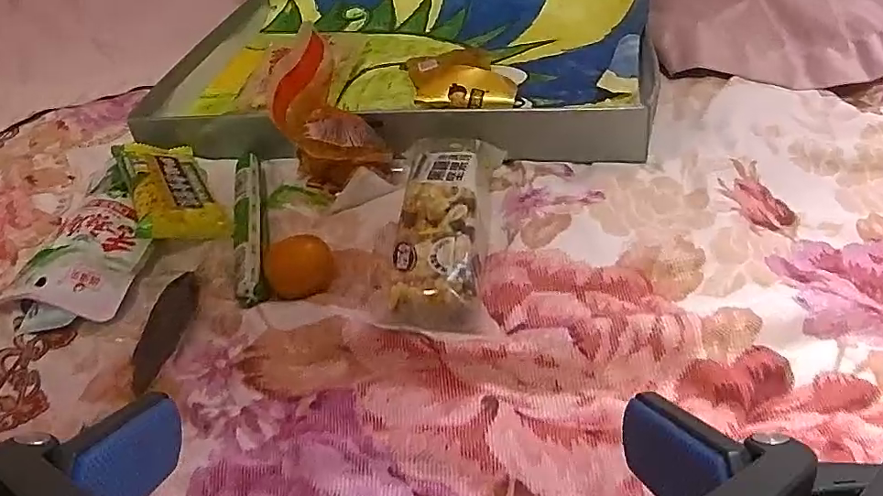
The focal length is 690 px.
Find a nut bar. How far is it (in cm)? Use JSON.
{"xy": [436, 249], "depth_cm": 29.8}
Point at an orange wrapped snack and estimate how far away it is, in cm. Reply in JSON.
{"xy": [335, 144], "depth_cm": 36.2}
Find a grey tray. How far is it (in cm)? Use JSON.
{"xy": [395, 136], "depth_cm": 40.0}
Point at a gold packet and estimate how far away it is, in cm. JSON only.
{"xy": [463, 80], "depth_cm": 43.7}
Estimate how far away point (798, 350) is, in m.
0.248
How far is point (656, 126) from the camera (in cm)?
39.0
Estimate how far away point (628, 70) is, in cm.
43.3
